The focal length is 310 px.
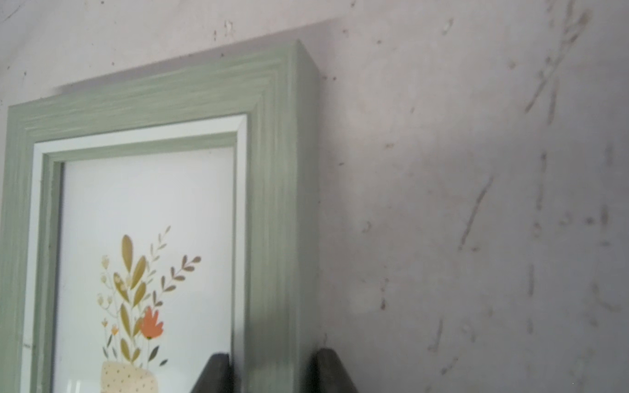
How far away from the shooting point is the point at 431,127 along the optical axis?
0.308 ft

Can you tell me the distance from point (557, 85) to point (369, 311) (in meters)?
0.07

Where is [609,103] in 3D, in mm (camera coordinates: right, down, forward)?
(69, -20, 84)

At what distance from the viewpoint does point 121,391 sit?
0.11m

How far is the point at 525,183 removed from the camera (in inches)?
3.46

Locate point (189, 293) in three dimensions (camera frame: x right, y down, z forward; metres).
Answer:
(-0.047, 0.034, 0.109)

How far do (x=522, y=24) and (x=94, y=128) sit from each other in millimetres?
150

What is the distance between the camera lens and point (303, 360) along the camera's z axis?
9.4 cm

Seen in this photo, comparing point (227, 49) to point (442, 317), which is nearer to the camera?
point (442, 317)

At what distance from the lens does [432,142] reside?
94 mm

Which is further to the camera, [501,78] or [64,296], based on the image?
[64,296]

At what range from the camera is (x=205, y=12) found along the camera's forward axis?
0.381 feet

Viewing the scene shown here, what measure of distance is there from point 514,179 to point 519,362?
0.04 m

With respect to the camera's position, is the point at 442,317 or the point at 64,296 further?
the point at 64,296

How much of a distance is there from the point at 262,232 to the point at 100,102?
0.09 metres

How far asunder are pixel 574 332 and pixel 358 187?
0.197ft

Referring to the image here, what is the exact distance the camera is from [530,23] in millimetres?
89

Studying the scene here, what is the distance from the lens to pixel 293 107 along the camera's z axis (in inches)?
4.02

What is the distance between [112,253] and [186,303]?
41 millimetres

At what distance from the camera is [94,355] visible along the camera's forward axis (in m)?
0.12

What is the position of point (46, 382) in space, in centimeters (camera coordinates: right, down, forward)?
(-11.9, 7.7, 12.2)
